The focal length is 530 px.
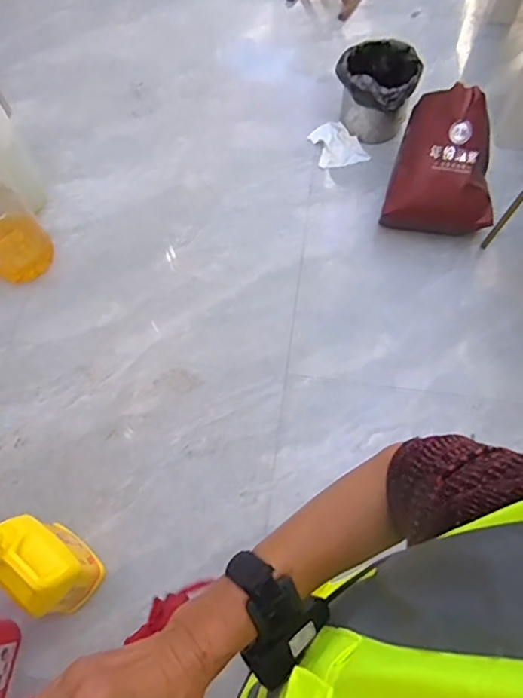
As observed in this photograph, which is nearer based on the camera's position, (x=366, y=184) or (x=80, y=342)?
(x=80, y=342)

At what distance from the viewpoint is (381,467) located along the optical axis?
393 millimetres

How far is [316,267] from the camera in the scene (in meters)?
1.623

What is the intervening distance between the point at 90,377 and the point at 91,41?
1.477 meters

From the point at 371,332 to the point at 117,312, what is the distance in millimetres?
752

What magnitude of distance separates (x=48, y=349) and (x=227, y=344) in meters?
0.521

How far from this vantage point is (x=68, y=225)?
5.672 ft

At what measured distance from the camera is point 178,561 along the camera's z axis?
1.302 m

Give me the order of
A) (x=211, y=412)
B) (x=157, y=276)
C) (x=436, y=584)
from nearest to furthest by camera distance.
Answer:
(x=436, y=584) < (x=211, y=412) < (x=157, y=276)

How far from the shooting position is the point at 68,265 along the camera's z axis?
1.655 m

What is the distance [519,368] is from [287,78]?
4.742 feet

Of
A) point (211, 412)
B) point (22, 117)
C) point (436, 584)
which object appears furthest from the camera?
point (22, 117)

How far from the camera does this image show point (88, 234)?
1.708 metres

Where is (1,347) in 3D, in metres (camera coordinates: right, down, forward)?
(-0.759, -0.003, 1.543)

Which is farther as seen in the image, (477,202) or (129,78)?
(129,78)

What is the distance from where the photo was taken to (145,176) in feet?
5.996

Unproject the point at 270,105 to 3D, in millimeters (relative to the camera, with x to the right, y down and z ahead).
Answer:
(35, -913, 1988)

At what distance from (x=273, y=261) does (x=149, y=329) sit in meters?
0.434

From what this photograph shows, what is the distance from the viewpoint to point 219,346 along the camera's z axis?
4.999 ft

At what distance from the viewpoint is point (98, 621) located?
126.7cm

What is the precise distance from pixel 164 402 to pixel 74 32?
1.649 m

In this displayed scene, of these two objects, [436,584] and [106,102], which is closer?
[436,584]

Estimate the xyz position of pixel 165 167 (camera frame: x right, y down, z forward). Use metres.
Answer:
(-0.335, -0.631, 1.843)
